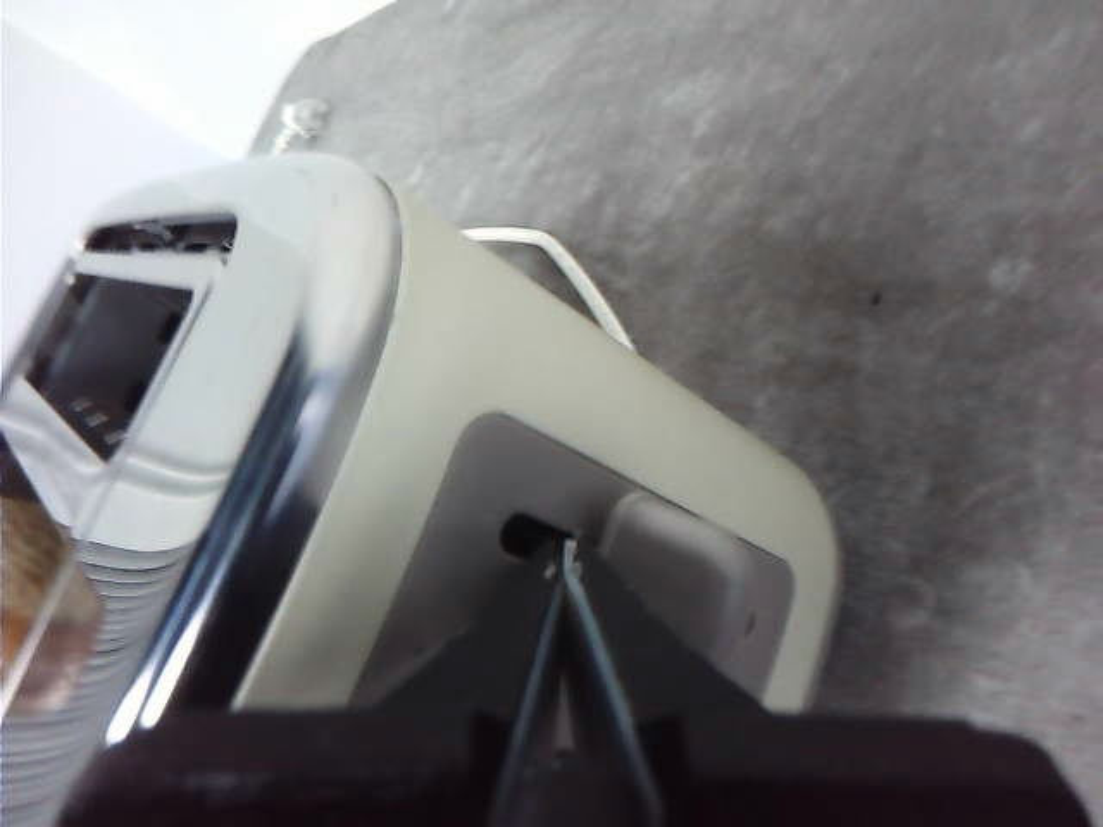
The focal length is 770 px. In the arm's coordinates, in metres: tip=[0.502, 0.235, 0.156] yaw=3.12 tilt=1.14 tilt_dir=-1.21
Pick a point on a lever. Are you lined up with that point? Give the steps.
Lever: pixel (516, 536)
Where the gripper would land if it went straight down: (880, 757)
Gap right in the picture ≈ -0.008 m
Gap up in the picture ≈ 0.011 m
Picture right, in the arm's axes = (cos(yaw), sin(yaw)) = (cos(3.12), sin(3.12)) = (-1.000, 0.022)
Picture up, in the arm's axes = (-sin(yaw), cos(yaw)) = (-0.022, -1.000)
Move = gap right * picture right + gap up * picture up = -0.008 * (-1.000, 0.022) + 0.011 * (-0.022, -1.000) = (0.008, -0.011) m
New position = tip + move = (0.502, 0.235) + (0.008, -0.011) = (0.510, 0.224) m
Length of the move = sqrt(0.008^2 + (-0.011)^2) = 0.014 m
Lined up (within 0.02 m)? 0.014 < 0.02, so yes
